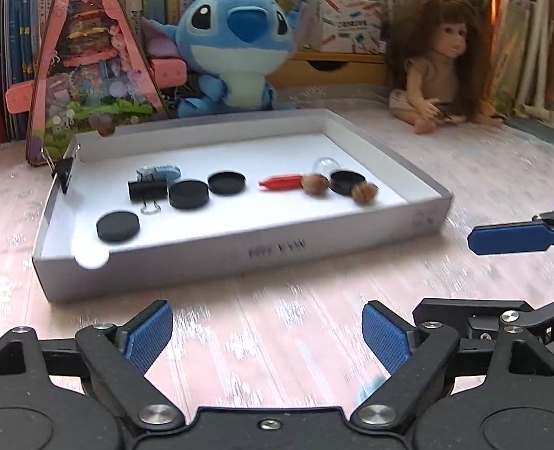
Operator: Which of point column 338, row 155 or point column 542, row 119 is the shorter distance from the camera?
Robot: point column 338, row 155
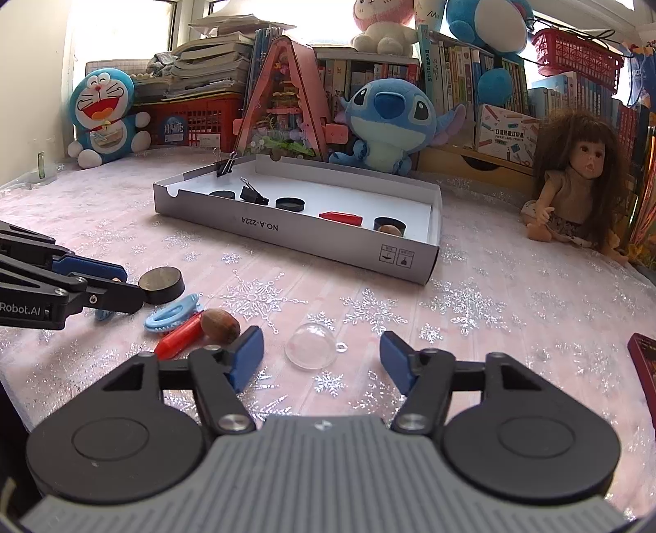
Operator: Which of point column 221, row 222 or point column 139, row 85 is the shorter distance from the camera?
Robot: point column 221, row 222
